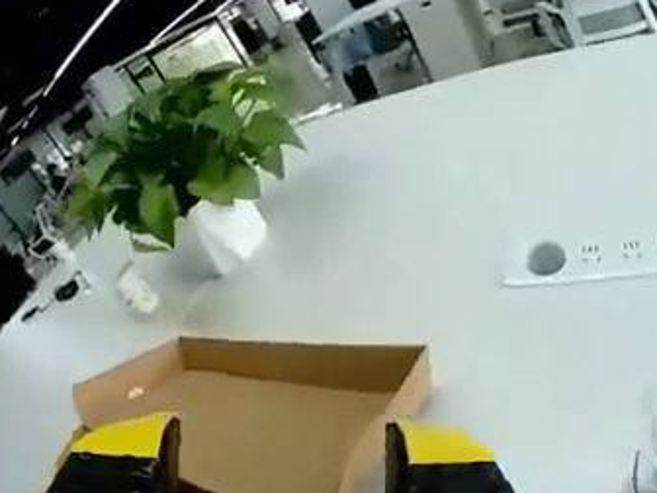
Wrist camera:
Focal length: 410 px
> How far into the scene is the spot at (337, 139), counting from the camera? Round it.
It's 87 cm away.
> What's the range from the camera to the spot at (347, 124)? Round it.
It's about 93 cm away.
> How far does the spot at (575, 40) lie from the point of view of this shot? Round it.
148 cm, roughly.
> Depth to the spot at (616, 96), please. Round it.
The spot at (616, 96) sits about 48 cm away.
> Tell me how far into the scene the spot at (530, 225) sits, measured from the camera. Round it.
The spot at (530, 225) sits about 40 cm away.
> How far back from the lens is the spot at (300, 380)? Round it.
Looks like 37 cm.
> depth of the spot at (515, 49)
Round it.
I'd estimate 269 cm.
